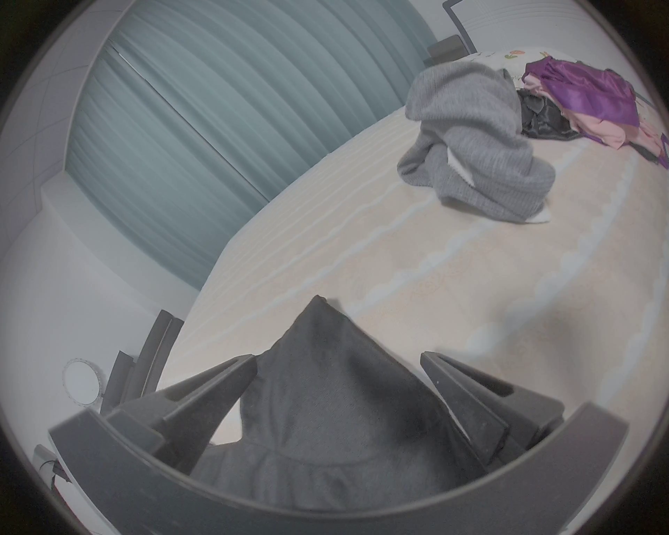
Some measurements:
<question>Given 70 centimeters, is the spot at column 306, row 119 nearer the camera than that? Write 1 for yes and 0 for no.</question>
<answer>0</answer>
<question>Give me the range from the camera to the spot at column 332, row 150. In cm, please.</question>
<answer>roughly 109.3 centimeters</answer>
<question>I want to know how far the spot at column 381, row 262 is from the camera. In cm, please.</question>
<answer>roughly 17.9 centimeters</answer>
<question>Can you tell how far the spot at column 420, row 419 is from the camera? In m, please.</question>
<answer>roughly 0.071 meters</answer>
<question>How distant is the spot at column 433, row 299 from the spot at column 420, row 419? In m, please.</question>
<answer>roughly 0.082 meters</answer>
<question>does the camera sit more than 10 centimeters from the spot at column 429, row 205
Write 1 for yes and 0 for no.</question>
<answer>1</answer>
